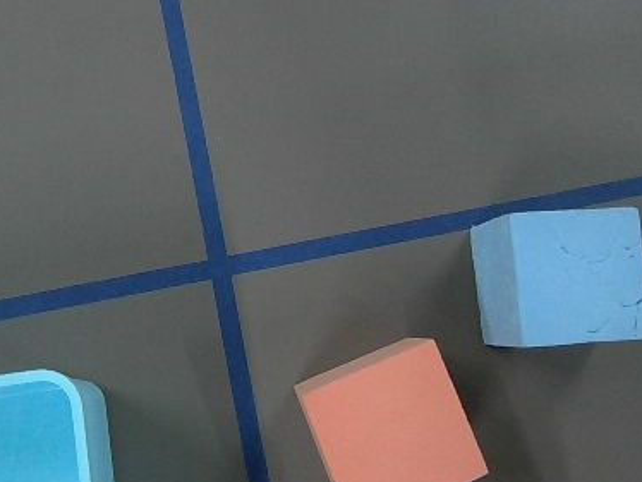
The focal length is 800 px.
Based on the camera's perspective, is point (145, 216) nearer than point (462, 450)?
No

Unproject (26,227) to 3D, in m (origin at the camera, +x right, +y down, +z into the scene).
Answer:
(-0.147, -0.007, 0.393)

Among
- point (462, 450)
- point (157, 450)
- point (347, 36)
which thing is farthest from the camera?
point (347, 36)

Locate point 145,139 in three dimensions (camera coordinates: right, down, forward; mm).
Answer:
(-90, -52, 403)

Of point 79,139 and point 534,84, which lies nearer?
point 79,139

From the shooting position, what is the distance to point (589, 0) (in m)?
0.434

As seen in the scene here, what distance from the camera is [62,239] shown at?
39.4 centimetres

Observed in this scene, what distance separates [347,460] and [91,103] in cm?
21.6

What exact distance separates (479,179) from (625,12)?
0.414 ft

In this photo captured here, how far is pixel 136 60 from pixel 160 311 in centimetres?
13.0

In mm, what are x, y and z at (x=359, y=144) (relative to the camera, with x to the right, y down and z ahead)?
(20, -50, 413)

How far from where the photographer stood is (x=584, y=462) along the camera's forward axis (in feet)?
1.341

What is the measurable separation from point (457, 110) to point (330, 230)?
3.68 inches

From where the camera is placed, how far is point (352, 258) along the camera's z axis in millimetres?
407

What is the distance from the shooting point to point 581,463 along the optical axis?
1.340 feet

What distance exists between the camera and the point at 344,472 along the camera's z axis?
33.7 cm

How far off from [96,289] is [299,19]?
0.573 ft

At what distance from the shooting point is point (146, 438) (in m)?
0.389

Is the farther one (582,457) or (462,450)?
(582,457)

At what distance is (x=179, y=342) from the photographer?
395 millimetres

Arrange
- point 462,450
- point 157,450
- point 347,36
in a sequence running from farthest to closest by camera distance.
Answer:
point 347,36
point 157,450
point 462,450

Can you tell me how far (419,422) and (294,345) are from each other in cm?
8.3

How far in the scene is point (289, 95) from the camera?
1.353ft
